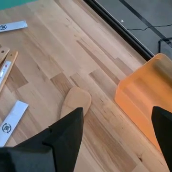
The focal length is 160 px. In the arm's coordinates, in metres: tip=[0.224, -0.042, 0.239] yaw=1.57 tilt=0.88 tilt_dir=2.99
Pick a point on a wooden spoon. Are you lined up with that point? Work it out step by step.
Wooden spoon: pixel (75, 101)
Spot straight below the gripper: (89, 151)
Gap right in the image ≈ -0.041 m
Gap up in the image ≈ 0.112 m
Image right, in the arm's axes = (cos(yaw), sin(yaw)) = (cos(1.57), sin(1.57)) = (0.001, 1.000)
Image up, in the arm's axes = (-sin(yaw), cos(yaw)) = (-1.000, 0.001)
Move = gap right × image right + gap up × image up = -0.041 × (0.001, 1.000) + 0.112 × (-1.000, 0.001) = (-0.112, -0.041) m
Goal = tip + move = (0.224, -0.042) + (-0.112, -0.041) = (0.112, -0.083) m
Distance to move = √((-0.112)² + (-0.041)²) = 0.119 m
Lined up (within 0.02 m)? 0.119 ≥ 0.02, so no
